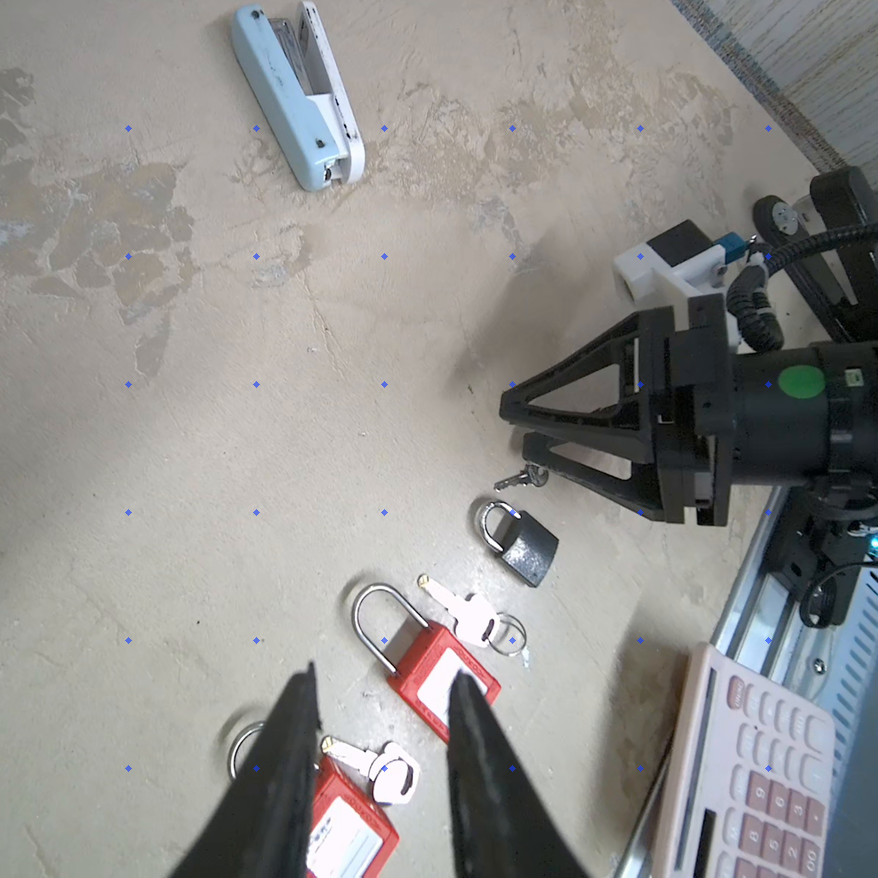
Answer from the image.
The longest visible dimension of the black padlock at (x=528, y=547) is 5.1 cm.
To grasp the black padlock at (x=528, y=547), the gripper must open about 3.1 cm.
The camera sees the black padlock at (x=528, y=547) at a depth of 29.1 cm.
